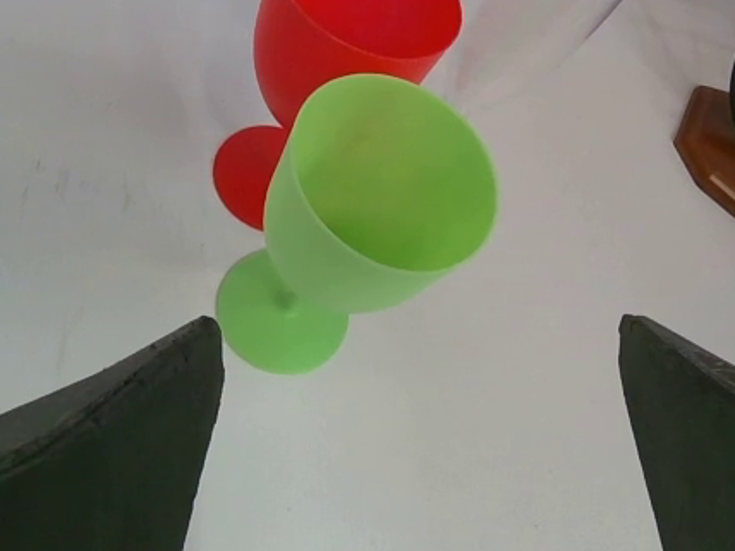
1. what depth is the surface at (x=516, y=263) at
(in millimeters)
approximately 461 mm
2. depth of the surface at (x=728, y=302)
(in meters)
approximately 0.524 m
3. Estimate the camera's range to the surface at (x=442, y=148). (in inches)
approximately 10.8 in
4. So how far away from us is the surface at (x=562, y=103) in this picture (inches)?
approximately 21.3 in
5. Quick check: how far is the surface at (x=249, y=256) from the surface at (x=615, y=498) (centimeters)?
approximately 27.5 cm
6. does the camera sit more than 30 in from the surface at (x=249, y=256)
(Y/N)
N
